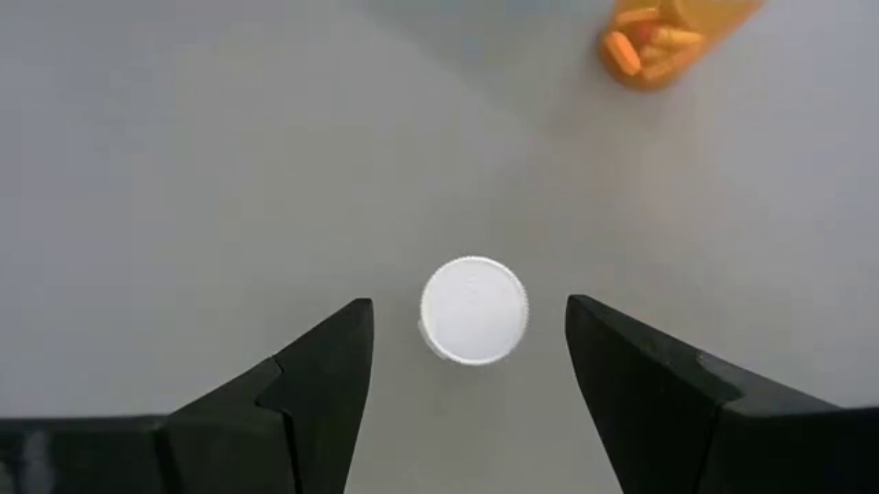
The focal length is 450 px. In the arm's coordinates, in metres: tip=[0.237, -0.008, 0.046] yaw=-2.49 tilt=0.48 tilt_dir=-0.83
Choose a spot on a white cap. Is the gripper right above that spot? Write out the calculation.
White cap: at (473, 312)
Where the gripper would land: (480, 319)
Offset right in the picture ~ -0.002 m
Offset up in the picture ~ 0.002 m
Picture right, in the arm's axes = (cos(yaw), sin(yaw)) = (cos(-2.49), sin(-2.49)) = (-0.795, -0.606)
Picture up, in the arm's axes = (-sin(yaw), cos(yaw)) = (0.606, -0.795)
Move = offset right * picture right + offset up * picture up = -0.002 * (-0.795, -0.606) + 0.002 * (0.606, -0.795) = (0.003, 0.000) m
Target = tip + move = (0.237, -0.008) + (0.003, 0.000) = (0.240, -0.008) m
Length of the move = sqrt(0.003**2 + 0.000**2) = 0.003 m
Lined up (within 0.02 m)? 0.003 < 0.02, so yes
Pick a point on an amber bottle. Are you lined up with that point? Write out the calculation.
Amber bottle: at (659, 33)
Where the gripper would land: (480, 319)
Offset right in the picture ~ 0.068 m
Offset up in the picture ~ 0.101 m
Picture right, in the arm's axes = (cos(yaw), sin(yaw)) = (cos(-2.49), sin(-2.49)) = (-0.795, -0.606)
Picture up, in the arm's axes = (-sin(yaw), cos(yaw)) = (0.606, -0.795)
Move = offset right * picture right + offset up * picture up = 0.068 * (-0.795, -0.606) + 0.101 * (0.606, -0.795) = (0.007, -0.122) m
Target = tip + move = (0.237, -0.008) + (0.007, -0.122) = (0.244, -0.130) m
Length of the move = sqrt(0.007**2 + (-0.122)**2) = 0.122 m
Lined up (within 0.02 m)? 0.122 >= 0.02, so no
